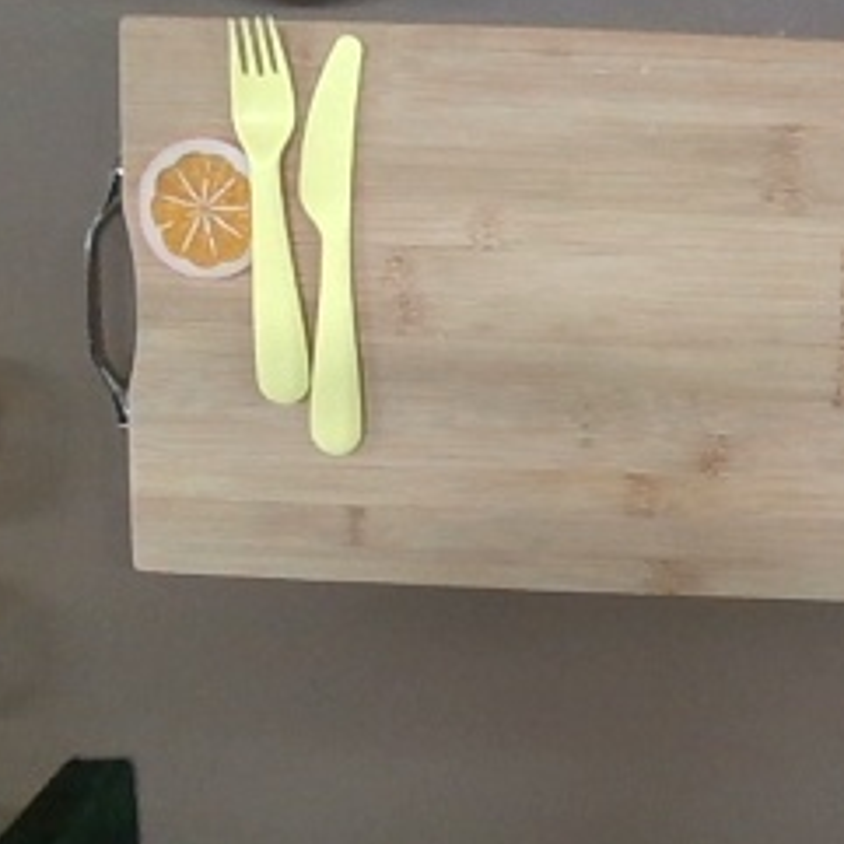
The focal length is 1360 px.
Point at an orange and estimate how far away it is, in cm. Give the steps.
Position in the image: (201, 180)
Edges: (196, 138), (196, 274)
Size in pixels = 274 − 138 = 136 px
Physical size ≈ 5.6 cm
Depth = focal length × physical size ÷ size in pixels = 1360 × 5.6 ÷ 136 = 56.0 cm
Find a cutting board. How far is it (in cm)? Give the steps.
Position in the image: (635, 257)
Edges: (501, 587), (525, 31)
Size in pixels = √((525 − 501)² + (587 − 31)²) = 557 px
Physical size ≈ 23.6 cm
Depth = focal length × physical size ÷ size in pixels = 1360 × 23.6 ÷ 557 = 57.6 cm
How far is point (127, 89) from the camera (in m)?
0.552
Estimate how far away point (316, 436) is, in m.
0.570
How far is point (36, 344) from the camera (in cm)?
58.4
